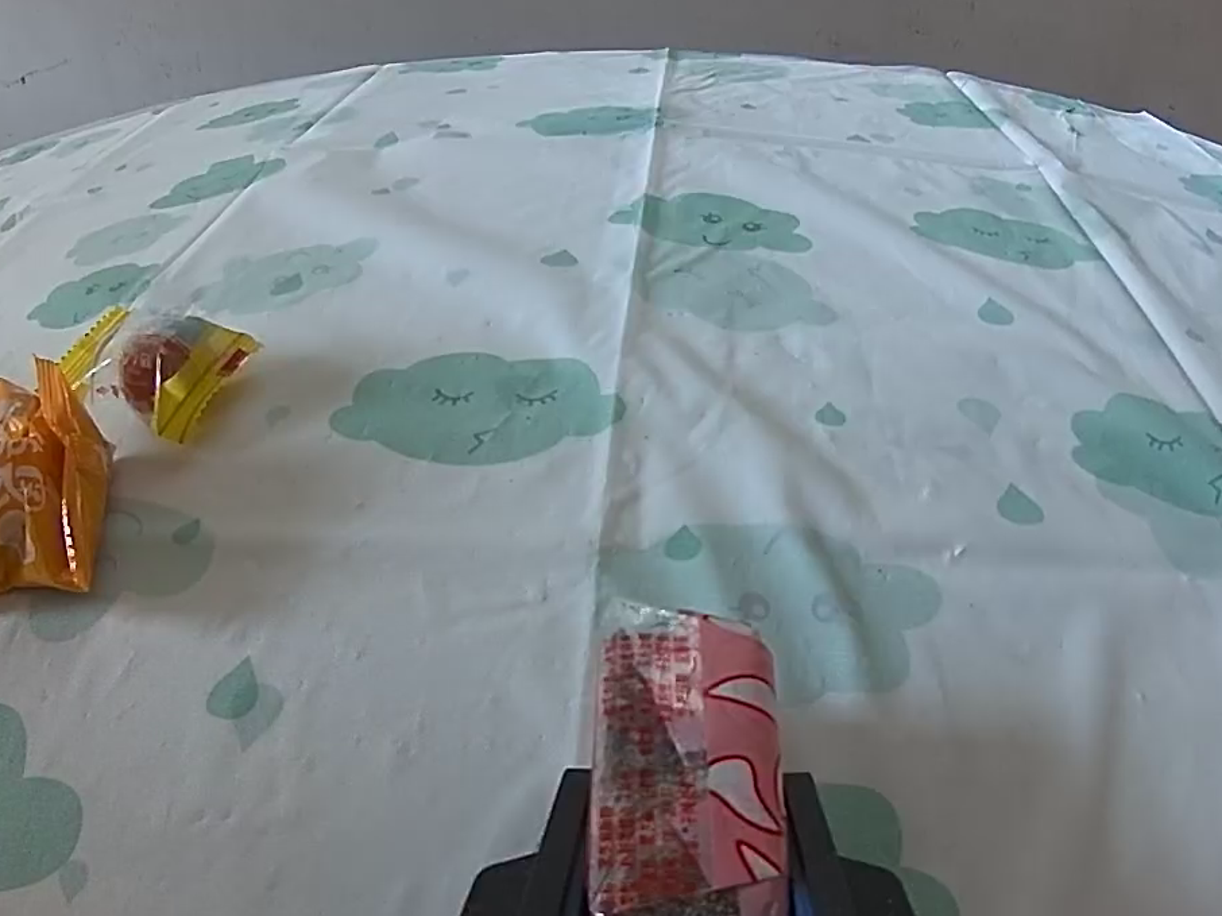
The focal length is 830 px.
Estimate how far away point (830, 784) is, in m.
0.13
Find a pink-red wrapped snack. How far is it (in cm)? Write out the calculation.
Position in the image: (689, 762)
Edge pixels: (592, 812), (784, 812)
Size in the image = 784 - 592 = 192 px
True size ≈ 2.4 cm
Depth = focal length × true size / size in the image = 830 × 2.4 / 192 = 10.4 cm
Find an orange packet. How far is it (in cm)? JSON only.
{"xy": [18, 499], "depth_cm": 14.0}
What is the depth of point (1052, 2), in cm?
83.2
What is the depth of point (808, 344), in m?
0.21
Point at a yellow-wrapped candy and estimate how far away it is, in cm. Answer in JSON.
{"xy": [171, 371], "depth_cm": 18.2}
